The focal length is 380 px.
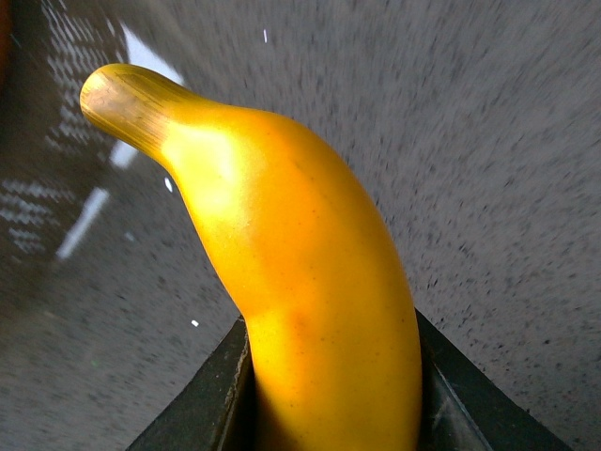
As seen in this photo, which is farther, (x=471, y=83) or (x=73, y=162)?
(x=73, y=162)

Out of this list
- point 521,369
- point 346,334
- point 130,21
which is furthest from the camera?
point 130,21

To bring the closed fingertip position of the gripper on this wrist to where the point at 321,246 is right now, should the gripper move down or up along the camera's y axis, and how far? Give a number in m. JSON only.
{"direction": "up", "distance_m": 0.020}

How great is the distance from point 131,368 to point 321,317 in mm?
180

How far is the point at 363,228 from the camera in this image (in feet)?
0.230

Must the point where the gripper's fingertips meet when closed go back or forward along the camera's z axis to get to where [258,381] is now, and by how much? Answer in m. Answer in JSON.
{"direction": "back", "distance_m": 0.027}

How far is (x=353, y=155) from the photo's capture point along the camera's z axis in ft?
0.626

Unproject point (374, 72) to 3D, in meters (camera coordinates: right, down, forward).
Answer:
(0.037, -0.080, 0.189)

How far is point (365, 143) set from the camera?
0.623ft

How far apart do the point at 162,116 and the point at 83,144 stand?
0.534 ft

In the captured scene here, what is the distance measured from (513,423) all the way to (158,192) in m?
0.190

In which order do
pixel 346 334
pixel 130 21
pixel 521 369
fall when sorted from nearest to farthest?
pixel 346 334 < pixel 521 369 < pixel 130 21

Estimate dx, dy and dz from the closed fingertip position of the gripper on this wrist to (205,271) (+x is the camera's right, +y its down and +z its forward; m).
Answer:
(-0.059, 0.000, 0.099)

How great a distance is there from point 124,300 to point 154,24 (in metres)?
0.152

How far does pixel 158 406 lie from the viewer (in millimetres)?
202

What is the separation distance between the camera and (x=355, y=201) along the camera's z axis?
0.072 meters

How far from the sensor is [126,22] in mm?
204

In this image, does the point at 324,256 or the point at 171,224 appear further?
the point at 171,224

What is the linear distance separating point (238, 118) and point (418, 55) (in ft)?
0.485

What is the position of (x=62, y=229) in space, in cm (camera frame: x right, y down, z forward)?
(-13.6, 0.0, 21.2)

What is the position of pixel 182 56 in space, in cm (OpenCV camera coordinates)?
(-6.4, -9.4, 20.1)

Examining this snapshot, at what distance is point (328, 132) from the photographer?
7.57 inches

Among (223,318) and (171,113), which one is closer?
(171,113)

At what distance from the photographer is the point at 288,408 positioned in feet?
0.219

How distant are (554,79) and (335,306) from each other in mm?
184

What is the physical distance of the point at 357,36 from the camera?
0.190 m

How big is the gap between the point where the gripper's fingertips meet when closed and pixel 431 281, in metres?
0.103
